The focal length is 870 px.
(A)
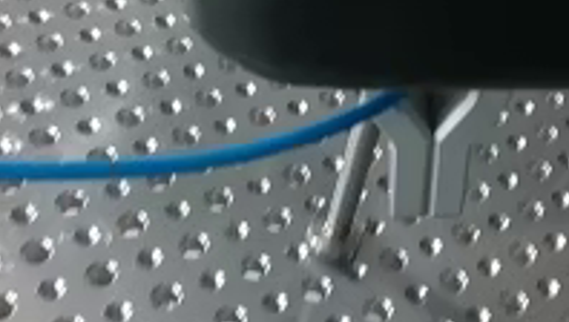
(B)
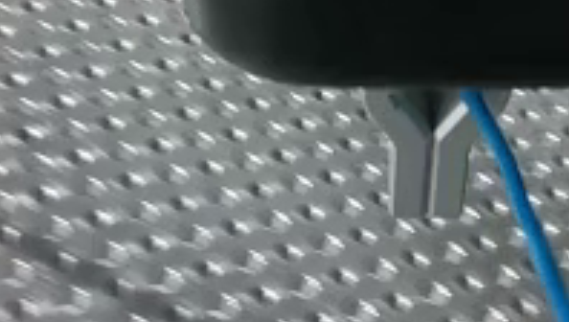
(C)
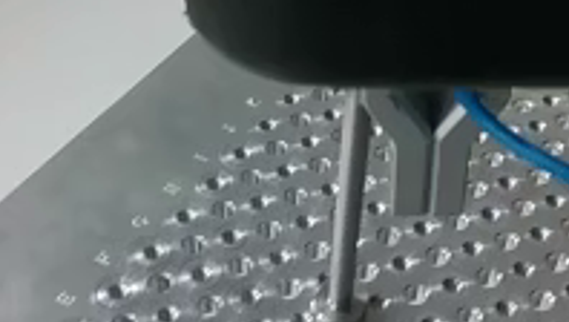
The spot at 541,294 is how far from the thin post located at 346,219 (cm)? 9.2 cm.
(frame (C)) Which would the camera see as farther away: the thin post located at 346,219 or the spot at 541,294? The spot at 541,294.
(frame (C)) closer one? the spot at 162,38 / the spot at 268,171 The spot at 268,171.
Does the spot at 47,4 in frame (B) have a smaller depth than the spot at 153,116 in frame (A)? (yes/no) No.
